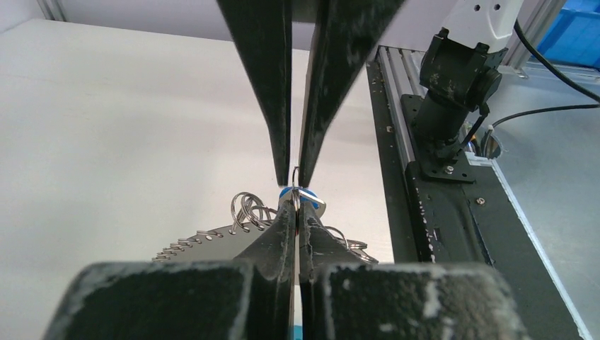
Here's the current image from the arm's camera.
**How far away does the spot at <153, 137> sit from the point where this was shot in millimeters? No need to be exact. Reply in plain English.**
The spot at <153, 137> lies at roughly 410 mm from the camera.

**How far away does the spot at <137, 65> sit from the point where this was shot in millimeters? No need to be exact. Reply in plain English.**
The spot at <137, 65> lies at roughly 538 mm from the camera.

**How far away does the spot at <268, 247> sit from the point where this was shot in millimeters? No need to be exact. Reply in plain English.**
The spot at <268, 247> lies at roughly 89 mm from the camera.

